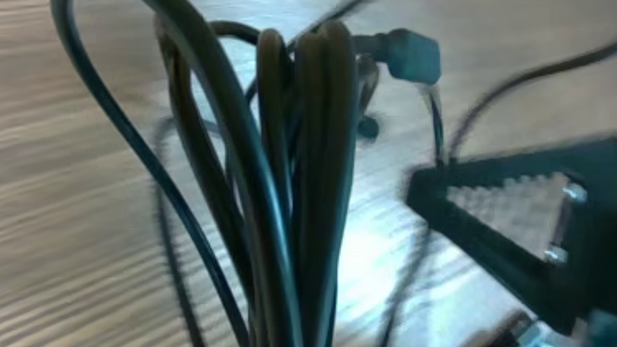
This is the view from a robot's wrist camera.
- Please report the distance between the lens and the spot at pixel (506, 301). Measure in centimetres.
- Around 50.0 cm.
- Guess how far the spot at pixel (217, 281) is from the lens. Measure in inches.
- Around 10.6 in.
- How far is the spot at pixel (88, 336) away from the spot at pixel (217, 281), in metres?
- Around 0.067 m.
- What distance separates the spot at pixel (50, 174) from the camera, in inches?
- Around 8.3 in.
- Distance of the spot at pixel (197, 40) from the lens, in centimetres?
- Around 7.6 cm.
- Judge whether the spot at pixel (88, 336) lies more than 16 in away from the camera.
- No.
